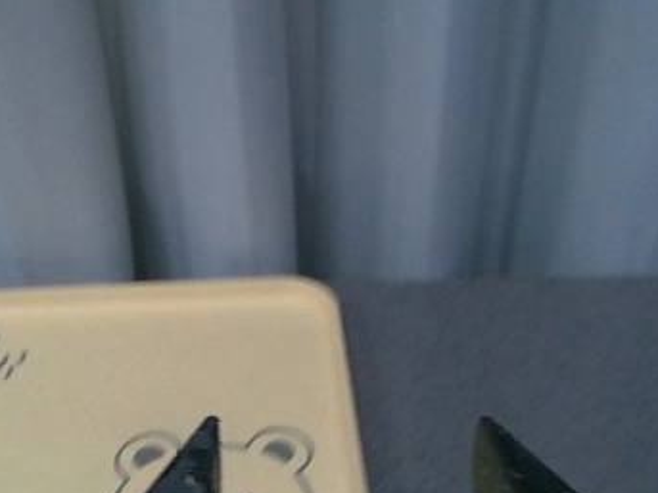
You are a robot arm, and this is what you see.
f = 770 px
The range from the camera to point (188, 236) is 51.0 cm.
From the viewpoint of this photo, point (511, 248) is 54.3 cm away.
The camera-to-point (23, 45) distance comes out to 41.3 cm.
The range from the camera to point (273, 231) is 49.8 cm.
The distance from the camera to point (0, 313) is 49.4 cm.
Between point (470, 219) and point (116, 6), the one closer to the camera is point (116, 6).
